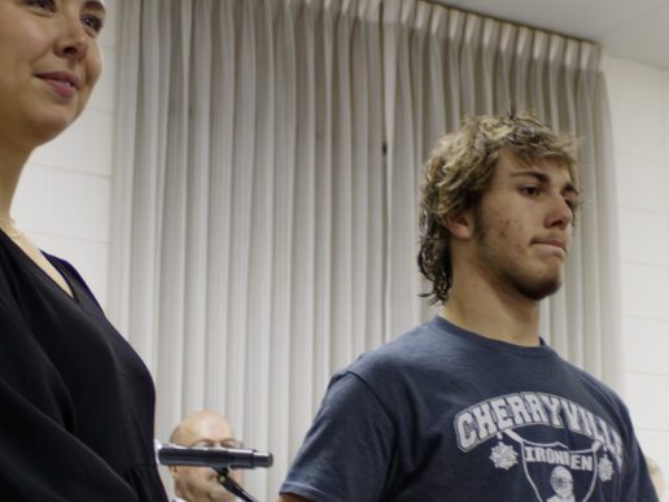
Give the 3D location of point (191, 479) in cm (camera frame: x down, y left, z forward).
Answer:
(69, 43, 453)

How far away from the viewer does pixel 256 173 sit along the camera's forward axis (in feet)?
16.5

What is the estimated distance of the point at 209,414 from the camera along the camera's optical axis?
4.53 metres

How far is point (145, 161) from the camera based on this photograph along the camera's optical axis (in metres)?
4.72

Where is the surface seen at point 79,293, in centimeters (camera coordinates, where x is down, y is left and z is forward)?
(3, 20, 116)

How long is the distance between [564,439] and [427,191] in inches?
18.4

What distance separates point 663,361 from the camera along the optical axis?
19.3 feet

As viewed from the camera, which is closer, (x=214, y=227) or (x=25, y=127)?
(x=25, y=127)

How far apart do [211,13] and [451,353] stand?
338 cm

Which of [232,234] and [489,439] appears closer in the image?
[489,439]

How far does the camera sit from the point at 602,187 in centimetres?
572

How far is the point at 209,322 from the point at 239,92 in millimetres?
810

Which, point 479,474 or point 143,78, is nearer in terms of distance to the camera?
point 479,474

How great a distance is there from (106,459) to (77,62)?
30 cm

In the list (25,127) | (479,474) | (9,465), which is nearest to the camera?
(9,465)

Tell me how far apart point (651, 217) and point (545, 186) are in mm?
4098

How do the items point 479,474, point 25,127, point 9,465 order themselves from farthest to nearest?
point 479,474 > point 25,127 > point 9,465

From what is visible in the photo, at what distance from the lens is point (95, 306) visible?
1157 millimetres

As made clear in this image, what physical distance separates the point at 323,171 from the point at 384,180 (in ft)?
0.85

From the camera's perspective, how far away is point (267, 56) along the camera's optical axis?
5.10m

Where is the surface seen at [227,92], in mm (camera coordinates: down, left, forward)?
(-530, 357, 4974)

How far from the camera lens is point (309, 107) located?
513cm

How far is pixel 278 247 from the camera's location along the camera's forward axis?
4.98 m
